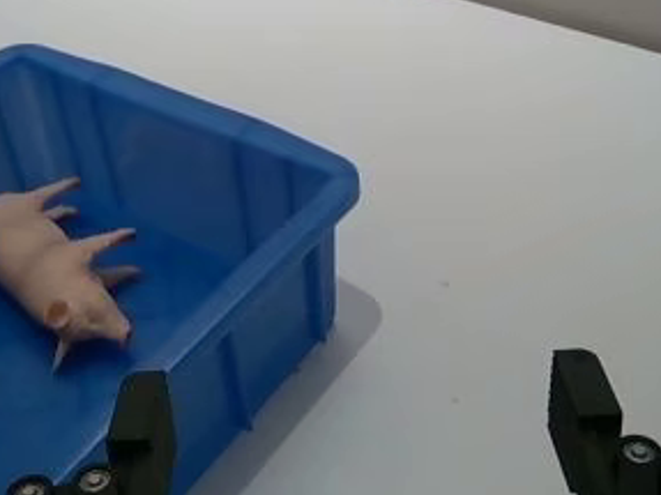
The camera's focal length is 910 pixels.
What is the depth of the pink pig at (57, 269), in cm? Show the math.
Actual size ≈ 4.4 cm
Edges: (17, 299), (112, 230)
Size in pixels = √((112 − 17)² + (299 − 230)²) = 117 px
Distance from the camera = focal length × actual size ÷ size in pixels = 910 × 4.4 ÷ 117 = 34.2 cm
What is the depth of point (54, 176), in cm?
40.9
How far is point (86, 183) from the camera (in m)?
0.405
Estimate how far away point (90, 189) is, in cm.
40.6
